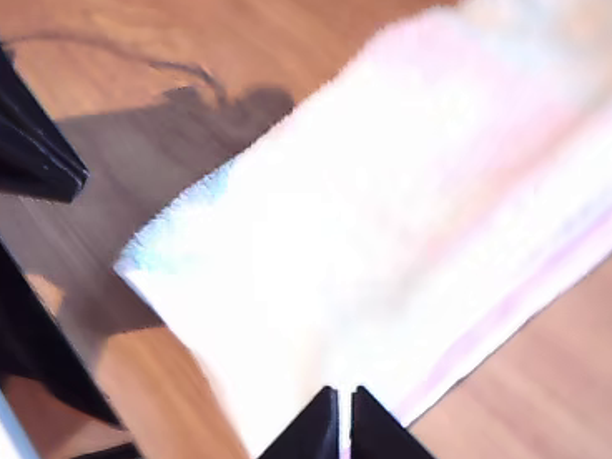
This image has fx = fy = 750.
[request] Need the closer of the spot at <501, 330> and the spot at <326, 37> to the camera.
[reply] The spot at <501, 330>.
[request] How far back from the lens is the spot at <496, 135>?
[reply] 28.4 cm.
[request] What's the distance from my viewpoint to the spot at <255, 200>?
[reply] 28.9 cm.
